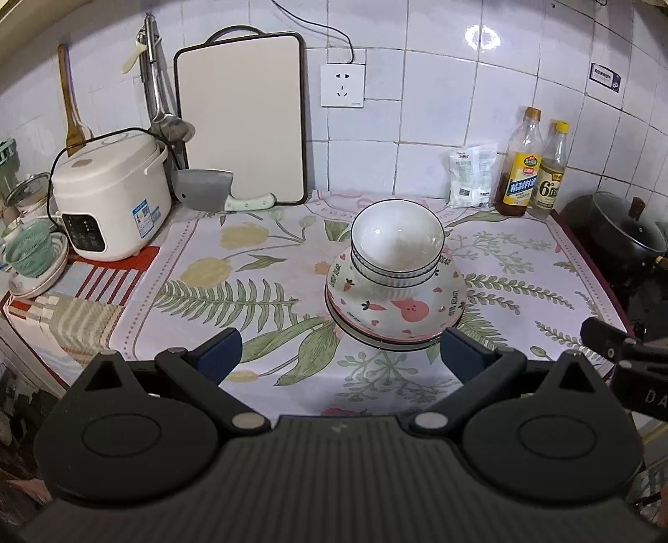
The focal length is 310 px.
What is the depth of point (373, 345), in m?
0.375
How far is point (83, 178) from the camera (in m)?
0.402
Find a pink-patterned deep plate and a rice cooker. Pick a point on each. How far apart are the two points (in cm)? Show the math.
Pink-patterned deep plate: pixel (395, 310), depth ≈ 42.9 cm
Rice cooker: pixel (110, 196), depth ≈ 44.3 cm
Offset across the image ≈ 51.9 cm
Depth offset = 44.3 - 42.9 = 1.4 cm
Straight-line distance = √(offset across the image² + depth offset²) = √(51.9² + 1.4²) = 51.9 cm
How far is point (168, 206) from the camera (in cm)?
63.1
